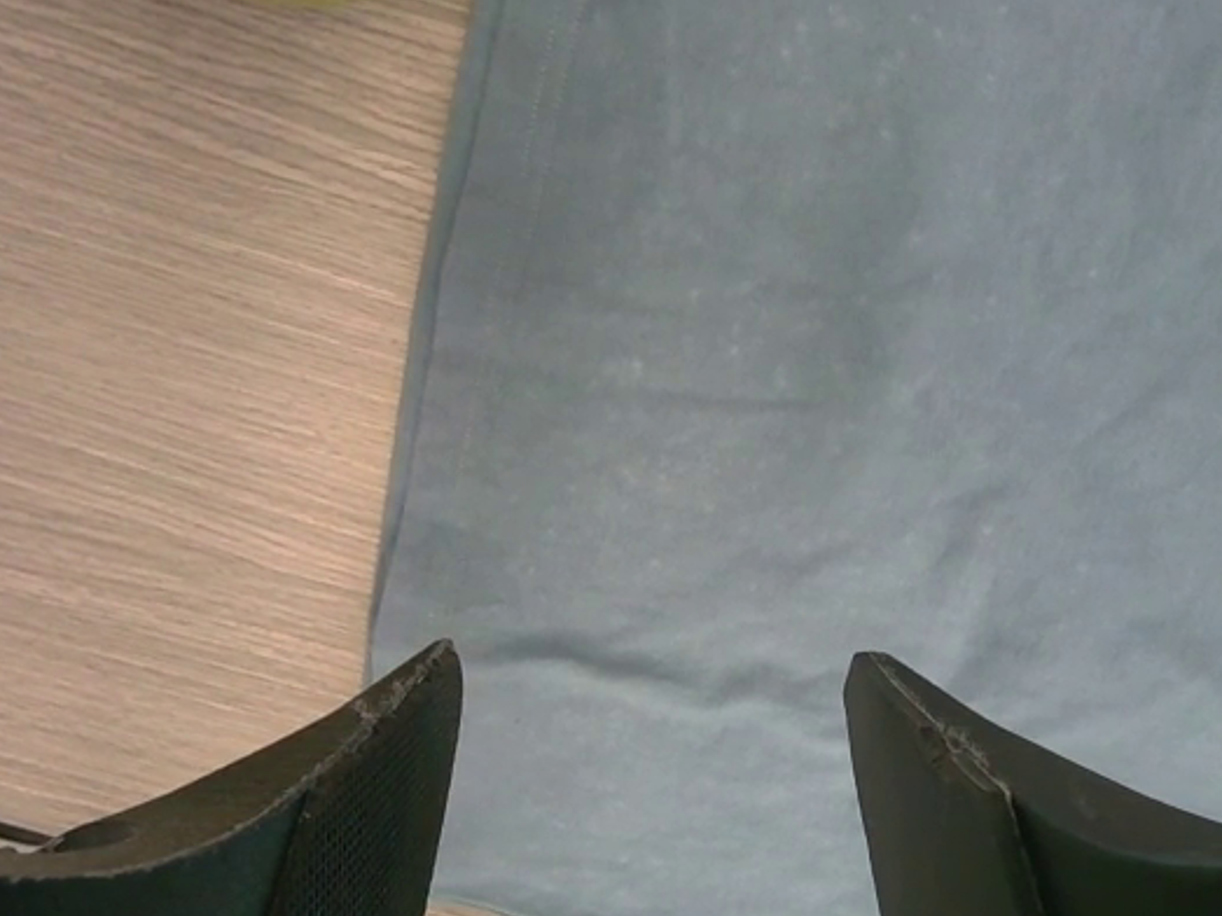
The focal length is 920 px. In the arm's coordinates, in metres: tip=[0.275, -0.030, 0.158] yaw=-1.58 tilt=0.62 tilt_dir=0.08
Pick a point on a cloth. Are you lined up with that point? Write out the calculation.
Cloth: at (956, 330)
Where the gripper would land, going straight down: (695, 496)
Gap right in the picture ≈ 0.078 m
Gap up in the picture ≈ 0.052 m
Picture right, in the arm's axes = (cos(yaw), sin(yaw)) = (cos(-1.58), sin(-1.58)) = (-0.009, -1.000)
Picture up, in the arm's axes = (-sin(yaw), cos(yaw)) = (1.000, -0.009)
Move = gap right × picture right + gap up × picture up = 0.078 × (-0.009, -1.000) + 0.052 × (1.000, -0.009) = (0.051, -0.078) m
Goal = tip + move = (0.275, -0.030) + (0.051, -0.078) = (0.326, -0.108) m
Distance to move = √(0.051² + (-0.078)²) = 0.093 m
Lined up (within 0.02 m)? 0.093 ≥ 0.02, so no
